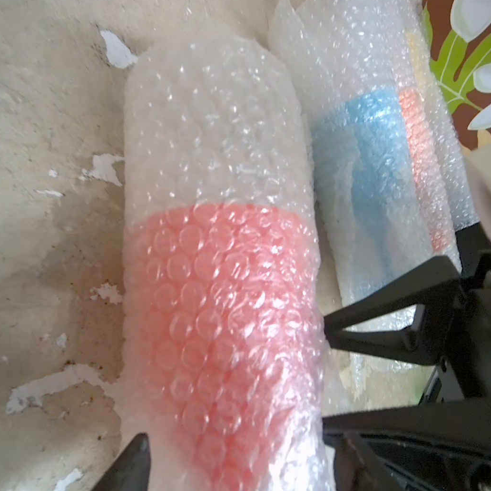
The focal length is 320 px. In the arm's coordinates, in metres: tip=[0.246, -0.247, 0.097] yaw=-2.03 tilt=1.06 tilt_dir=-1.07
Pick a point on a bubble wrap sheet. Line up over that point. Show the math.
Bubble wrap sheet: at (225, 339)
Spot straight below the gripper: (210, 445)
Gap right in the image: about 0.002 m
Gap up in the image: about 0.032 m
Image right, in the arm's axes = (cos(yaw), sin(yaw)) = (cos(-2.03), sin(-2.03)) = (-0.443, -0.896)
Image up, in the arm's axes = (-sin(yaw), cos(yaw)) = (0.896, -0.443)
Move = gap right * image right + gap up * image up = 0.002 * (-0.443, -0.896) + 0.032 * (0.896, -0.443) = (0.028, -0.016) m
Goal = tip + move = (0.246, -0.247) + (0.028, -0.016) = (0.274, -0.263) m
Length of the move = sqrt(0.028^2 + (-0.016)^2) = 0.032 m
Lined up before moving (within 0.02 m)? 0.032 >= 0.02, so no
